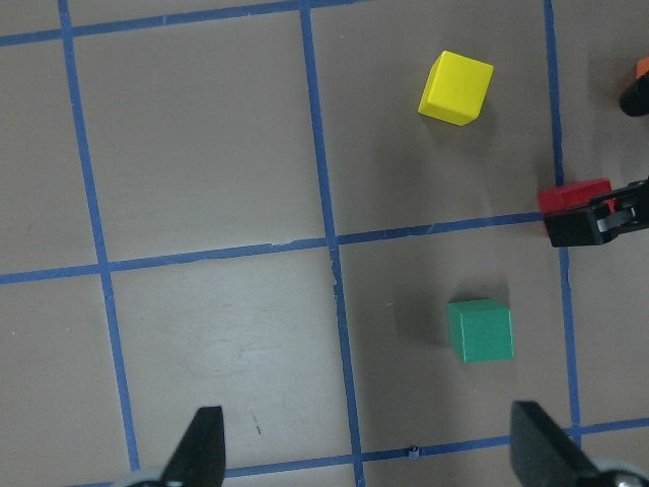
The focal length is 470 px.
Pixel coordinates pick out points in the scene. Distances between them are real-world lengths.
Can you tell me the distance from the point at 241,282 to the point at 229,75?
0.688 ft

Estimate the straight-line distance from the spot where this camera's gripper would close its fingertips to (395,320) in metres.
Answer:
0.341

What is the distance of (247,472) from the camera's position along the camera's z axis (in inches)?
20.03

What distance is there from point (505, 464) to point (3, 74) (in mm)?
662

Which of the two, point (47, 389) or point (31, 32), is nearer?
point (31, 32)

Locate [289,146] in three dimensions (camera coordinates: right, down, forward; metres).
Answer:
(-0.038, -0.100, 0.478)

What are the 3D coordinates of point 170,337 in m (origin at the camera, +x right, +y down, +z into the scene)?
(-0.164, 0.097, 0.494)

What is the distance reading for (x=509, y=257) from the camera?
49.1 centimetres

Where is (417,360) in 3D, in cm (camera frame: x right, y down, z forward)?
(9.6, 12.3, 50.0)

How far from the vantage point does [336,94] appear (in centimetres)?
47.4

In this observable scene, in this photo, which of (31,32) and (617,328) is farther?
(617,328)

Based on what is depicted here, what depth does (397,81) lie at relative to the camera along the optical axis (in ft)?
1.553

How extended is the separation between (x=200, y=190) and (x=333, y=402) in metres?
0.263

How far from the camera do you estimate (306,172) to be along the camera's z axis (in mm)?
480

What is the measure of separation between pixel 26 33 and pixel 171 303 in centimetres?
30.4

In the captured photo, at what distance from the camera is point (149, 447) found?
1.657 ft

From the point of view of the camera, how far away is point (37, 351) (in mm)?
493

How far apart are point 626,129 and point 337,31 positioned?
311mm

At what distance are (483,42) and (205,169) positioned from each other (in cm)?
30.8

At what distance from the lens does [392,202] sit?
1.589 feet

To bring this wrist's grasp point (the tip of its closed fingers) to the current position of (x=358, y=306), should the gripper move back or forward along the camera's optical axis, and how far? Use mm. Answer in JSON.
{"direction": "forward", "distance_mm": 334}

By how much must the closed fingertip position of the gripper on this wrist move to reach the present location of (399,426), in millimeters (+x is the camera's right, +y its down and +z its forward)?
(65, 138, 346)

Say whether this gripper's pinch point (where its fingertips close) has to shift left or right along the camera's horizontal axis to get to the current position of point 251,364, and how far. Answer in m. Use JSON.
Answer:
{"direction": "left", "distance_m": 0.092}

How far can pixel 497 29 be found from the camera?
470 mm
